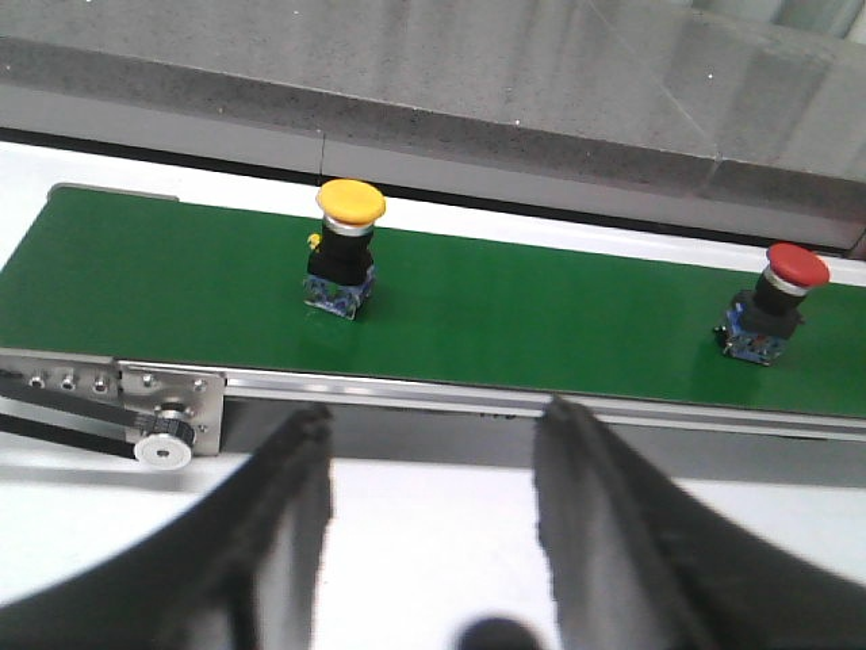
If a spotlight sweeping sideways lit the red button seen at x=794, y=264 first and then the yellow button seen at x=353, y=202, which way was it moving, left or right? Answer: Left.
Which way would a fan aimed from the yellow button seen at x=353, y=202 at the red button seen at x=794, y=264 push the air, left or right as seen by the camera? Answer: Right.
